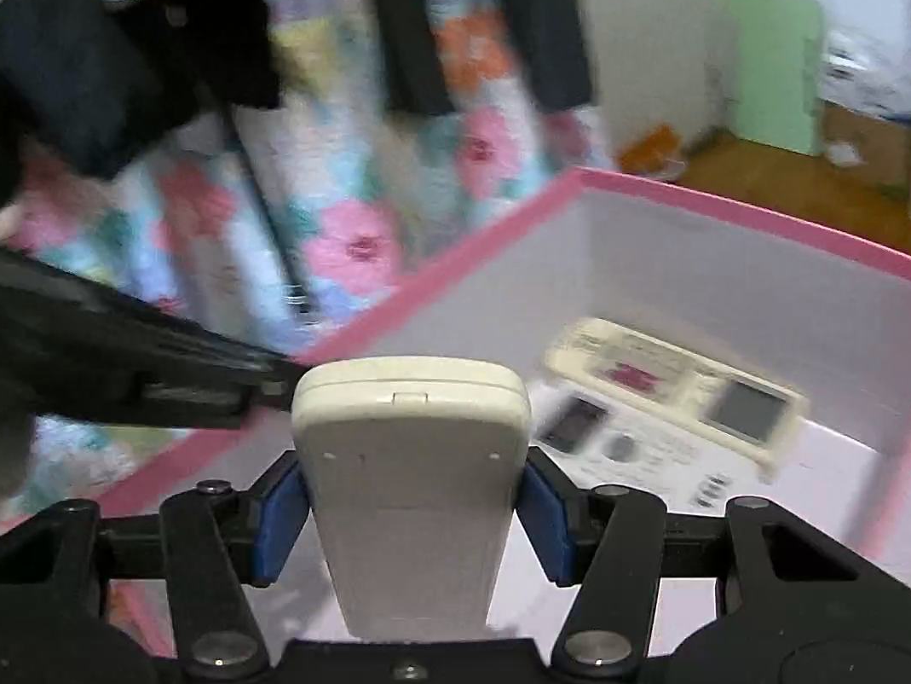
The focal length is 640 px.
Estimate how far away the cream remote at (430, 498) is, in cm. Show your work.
True size ≈ 4.1 cm
Edge pixels: (309, 498), (516, 498)
Size in pixels = 516 - 309 = 207 px
Depth = focal length * true size / size in pixels = 640 * 4.1 / 207 = 12.7 cm
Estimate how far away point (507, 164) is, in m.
1.126
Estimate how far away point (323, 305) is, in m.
0.982
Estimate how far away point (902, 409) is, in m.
0.231
